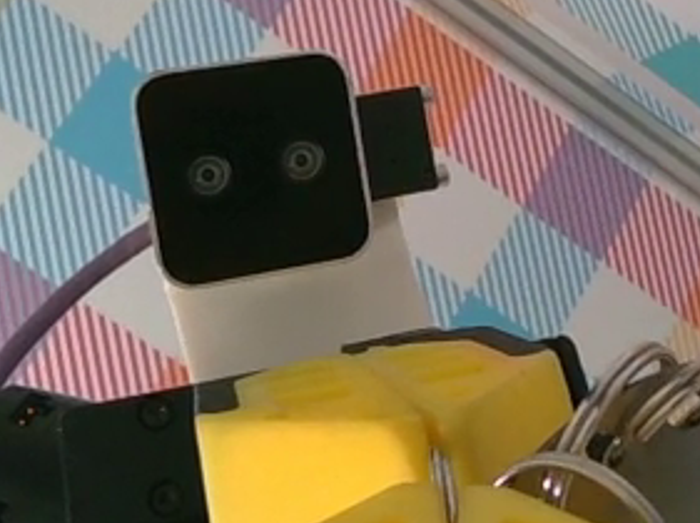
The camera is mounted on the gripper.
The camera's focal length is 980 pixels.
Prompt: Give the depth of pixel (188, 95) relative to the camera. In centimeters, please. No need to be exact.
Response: 18 cm

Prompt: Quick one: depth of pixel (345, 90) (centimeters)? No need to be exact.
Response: 19 cm

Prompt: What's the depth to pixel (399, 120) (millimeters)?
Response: 202 mm

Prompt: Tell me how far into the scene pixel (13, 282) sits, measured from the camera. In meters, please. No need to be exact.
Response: 0.77 m

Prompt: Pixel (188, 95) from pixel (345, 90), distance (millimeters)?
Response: 30 mm

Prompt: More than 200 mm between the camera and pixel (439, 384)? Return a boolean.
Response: false

